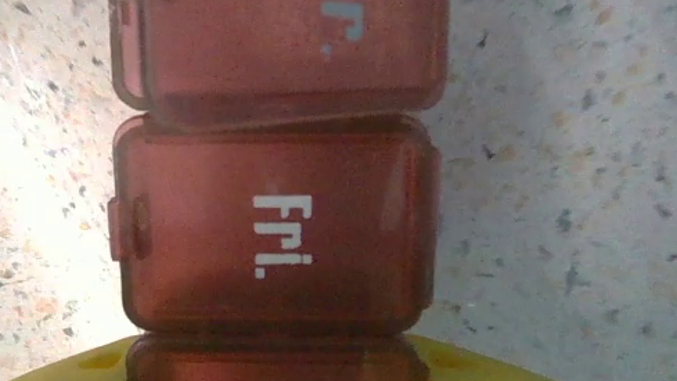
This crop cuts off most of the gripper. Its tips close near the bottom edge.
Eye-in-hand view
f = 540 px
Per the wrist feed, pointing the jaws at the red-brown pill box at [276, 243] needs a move up.
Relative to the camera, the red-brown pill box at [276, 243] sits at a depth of 7cm.
